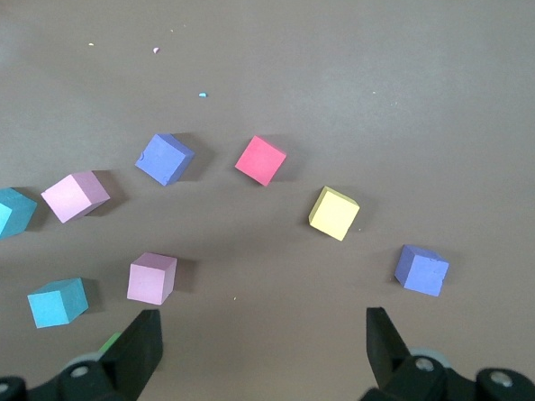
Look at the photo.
Which way in the image should the red block at (260, 161) be dragged so it ends up nearer the blue foam cube at (166, 158), left or right?
(A) left
(B) right

A

Between the claim that the blue foam cube at (166, 158) is further left than the red block at (260, 161) and the claim that the red block at (260, 161) is further left than the blue foam cube at (166, 158), which is correct, the first claim or the second claim?
(A) the first claim
(B) the second claim

A

